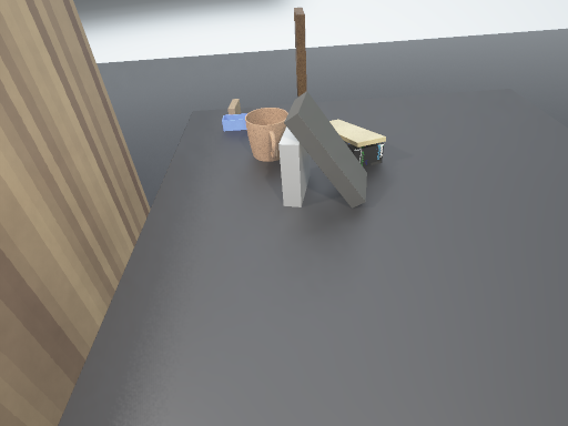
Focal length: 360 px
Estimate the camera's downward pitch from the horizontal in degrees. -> Approximately 38 deg
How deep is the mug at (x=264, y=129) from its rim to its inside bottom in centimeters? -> Approximately 8.6 centimetres
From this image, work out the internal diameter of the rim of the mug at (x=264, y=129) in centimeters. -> Approximately 8.9 centimetres
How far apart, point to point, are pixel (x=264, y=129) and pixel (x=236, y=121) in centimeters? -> Approximately 20.3 centimetres
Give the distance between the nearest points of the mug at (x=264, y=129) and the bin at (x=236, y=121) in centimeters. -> Approximately 9.7 centimetres
